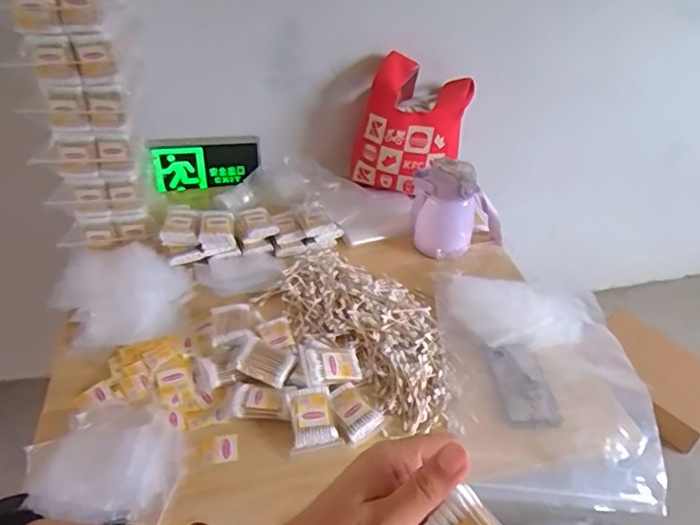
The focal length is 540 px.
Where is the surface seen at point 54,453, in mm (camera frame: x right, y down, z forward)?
(-354, 229, 660)

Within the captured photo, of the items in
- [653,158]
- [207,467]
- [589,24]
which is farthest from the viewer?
[653,158]

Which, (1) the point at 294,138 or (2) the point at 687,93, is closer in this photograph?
(1) the point at 294,138

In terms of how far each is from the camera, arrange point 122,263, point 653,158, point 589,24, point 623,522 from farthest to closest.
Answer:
point 653,158, point 589,24, point 623,522, point 122,263

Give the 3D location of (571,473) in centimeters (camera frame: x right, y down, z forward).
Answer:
(27.2, 25.9, 65.2)

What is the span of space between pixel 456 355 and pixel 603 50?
1050 millimetres

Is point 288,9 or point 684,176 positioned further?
point 684,176

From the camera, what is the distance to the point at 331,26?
1038 millimetres

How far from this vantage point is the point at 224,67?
101.8 cm

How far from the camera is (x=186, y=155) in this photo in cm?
107.9

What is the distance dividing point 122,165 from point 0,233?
388 millimetres

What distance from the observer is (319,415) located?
2.245 feet

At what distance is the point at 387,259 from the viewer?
0.971 meters

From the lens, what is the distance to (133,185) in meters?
0.905

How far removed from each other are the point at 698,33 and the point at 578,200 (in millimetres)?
514

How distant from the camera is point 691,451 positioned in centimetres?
118.3

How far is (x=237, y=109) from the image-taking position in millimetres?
1089

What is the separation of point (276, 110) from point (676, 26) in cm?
106.8

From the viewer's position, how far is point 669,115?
1.483 metres

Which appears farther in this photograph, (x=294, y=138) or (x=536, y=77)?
(x=536, y=77)

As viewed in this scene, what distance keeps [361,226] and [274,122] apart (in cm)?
32.8

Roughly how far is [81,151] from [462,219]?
632 mm

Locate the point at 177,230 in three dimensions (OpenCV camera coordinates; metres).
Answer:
(-0.292, -0.054, 0.928)
